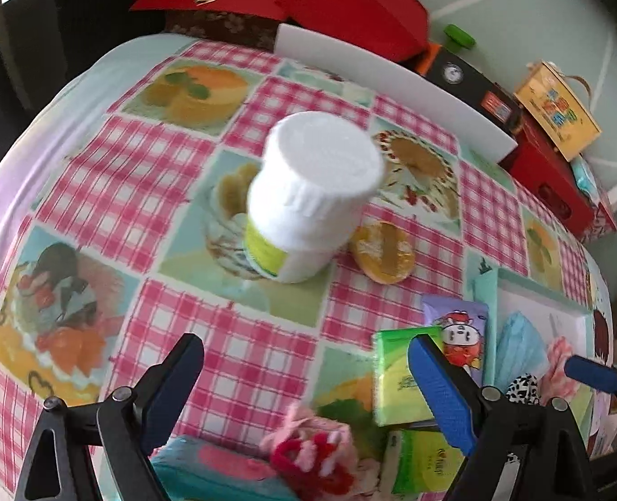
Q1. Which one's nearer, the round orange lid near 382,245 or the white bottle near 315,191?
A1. white bottle

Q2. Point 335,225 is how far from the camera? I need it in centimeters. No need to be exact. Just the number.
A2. 12

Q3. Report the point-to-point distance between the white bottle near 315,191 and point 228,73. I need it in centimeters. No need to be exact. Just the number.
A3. 25

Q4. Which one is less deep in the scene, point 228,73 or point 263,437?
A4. point 263,437

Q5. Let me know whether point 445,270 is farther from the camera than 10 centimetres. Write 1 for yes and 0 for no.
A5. 1

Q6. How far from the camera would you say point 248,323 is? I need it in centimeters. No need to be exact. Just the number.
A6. 17

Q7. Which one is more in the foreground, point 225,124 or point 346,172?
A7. point 346,172

